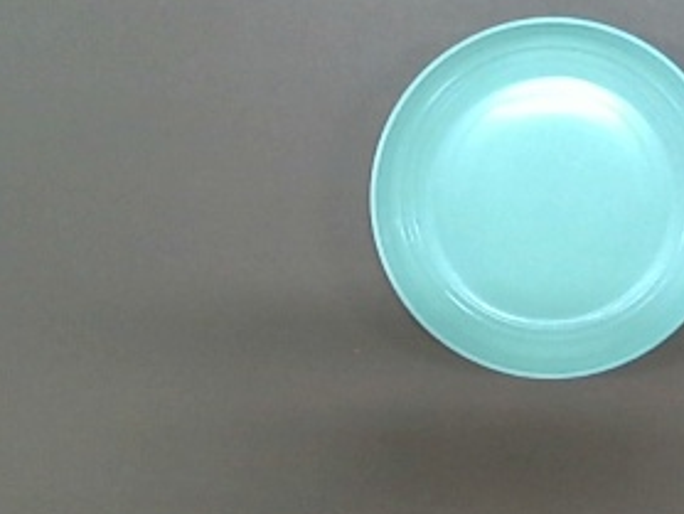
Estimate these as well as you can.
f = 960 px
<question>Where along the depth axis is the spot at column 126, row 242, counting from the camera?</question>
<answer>58.4 cm.</answer>
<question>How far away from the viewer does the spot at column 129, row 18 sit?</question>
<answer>56.6 cm.</answer>
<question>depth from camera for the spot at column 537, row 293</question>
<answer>53.3 cm.</answer>
